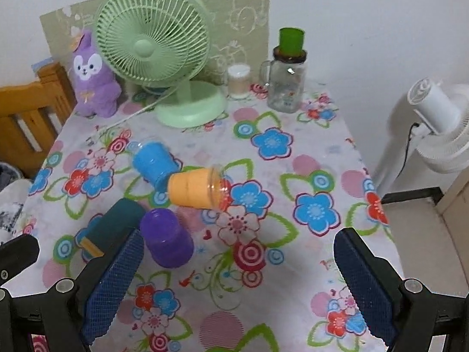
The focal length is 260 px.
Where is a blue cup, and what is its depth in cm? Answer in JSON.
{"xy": [153, 160], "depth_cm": 43.7}
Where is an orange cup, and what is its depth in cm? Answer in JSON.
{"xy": [203, 187], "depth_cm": 39.1}
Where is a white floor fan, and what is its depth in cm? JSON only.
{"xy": [453, 135], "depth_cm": 55.6}
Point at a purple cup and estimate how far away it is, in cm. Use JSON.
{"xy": [170, 244], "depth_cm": 32.1}
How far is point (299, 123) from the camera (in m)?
0.583
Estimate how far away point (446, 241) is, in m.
1.070
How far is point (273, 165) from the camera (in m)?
0.500
